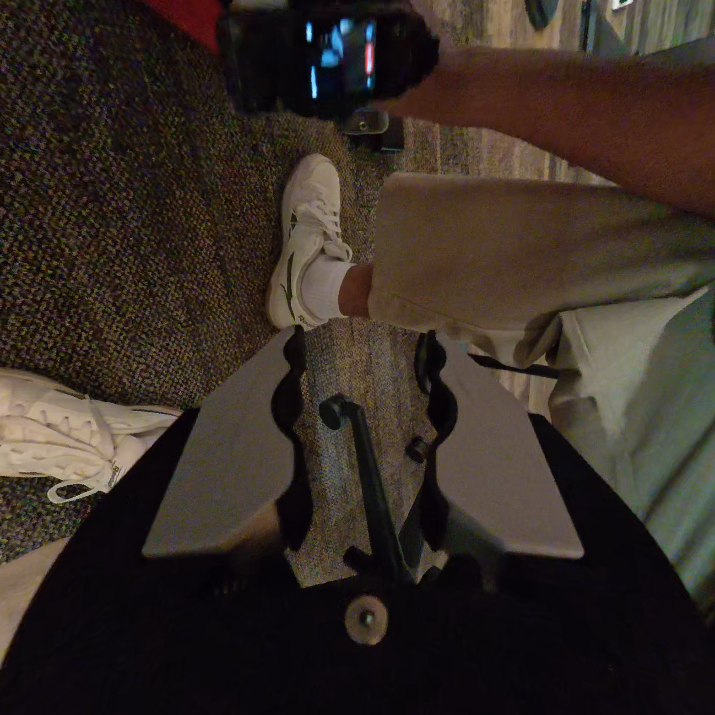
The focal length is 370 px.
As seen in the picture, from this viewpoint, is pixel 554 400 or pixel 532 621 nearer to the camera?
pixel 532 621

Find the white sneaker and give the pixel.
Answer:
[309, 243]

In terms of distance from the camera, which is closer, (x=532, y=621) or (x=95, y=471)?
(x=532, y=621)

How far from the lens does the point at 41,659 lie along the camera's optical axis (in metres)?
0.050

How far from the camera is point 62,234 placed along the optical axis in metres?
0.414

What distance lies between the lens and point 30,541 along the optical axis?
0.431 m

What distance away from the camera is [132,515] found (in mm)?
69

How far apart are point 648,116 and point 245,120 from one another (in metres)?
0.492

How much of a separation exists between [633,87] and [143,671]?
0.355 meters

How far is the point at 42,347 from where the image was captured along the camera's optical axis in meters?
0.415

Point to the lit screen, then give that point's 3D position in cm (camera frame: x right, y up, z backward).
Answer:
[342, 58], at (-0.8, 16.8, -21.3)

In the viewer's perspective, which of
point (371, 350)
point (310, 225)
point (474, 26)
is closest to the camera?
point (310, 225)

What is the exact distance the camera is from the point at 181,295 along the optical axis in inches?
20.11

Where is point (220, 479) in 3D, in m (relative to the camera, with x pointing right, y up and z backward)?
(-0.027, -0.025, -0.075)

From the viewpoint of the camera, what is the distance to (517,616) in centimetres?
4.9

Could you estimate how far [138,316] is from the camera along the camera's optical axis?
0.478 metres

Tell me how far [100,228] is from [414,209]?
1.164ft

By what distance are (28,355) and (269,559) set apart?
1.569 feet

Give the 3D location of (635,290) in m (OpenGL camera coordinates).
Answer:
(0.244, 0.058, -0.314)
